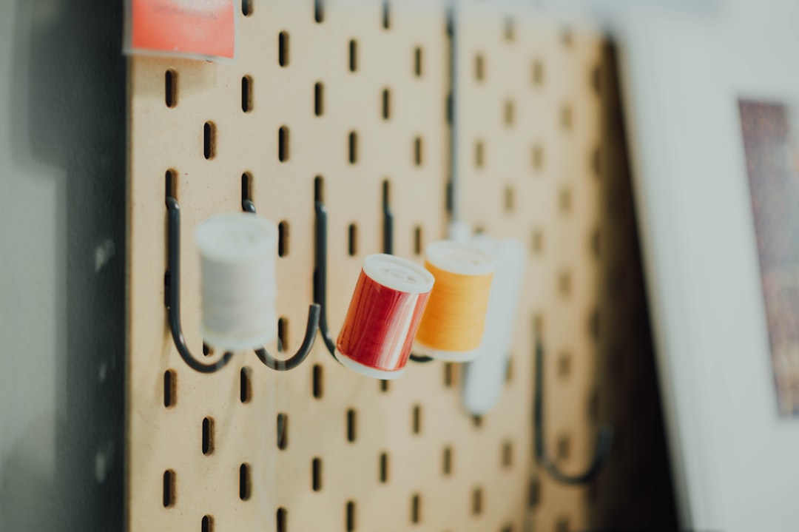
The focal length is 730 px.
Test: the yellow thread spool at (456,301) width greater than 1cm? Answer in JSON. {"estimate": true}
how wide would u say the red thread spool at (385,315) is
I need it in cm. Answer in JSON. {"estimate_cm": 2.8}
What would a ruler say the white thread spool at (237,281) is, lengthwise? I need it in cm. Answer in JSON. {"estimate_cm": 4.9}
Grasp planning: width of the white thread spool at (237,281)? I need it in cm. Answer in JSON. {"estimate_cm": 2.6}
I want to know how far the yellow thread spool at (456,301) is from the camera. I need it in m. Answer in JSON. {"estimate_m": 0.300}
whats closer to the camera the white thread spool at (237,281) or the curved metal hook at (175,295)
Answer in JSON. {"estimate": "white thread spool"}
